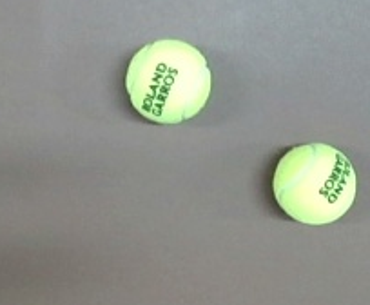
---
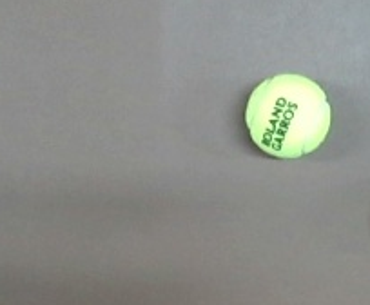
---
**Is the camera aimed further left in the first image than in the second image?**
No

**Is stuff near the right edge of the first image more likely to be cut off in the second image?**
Yes

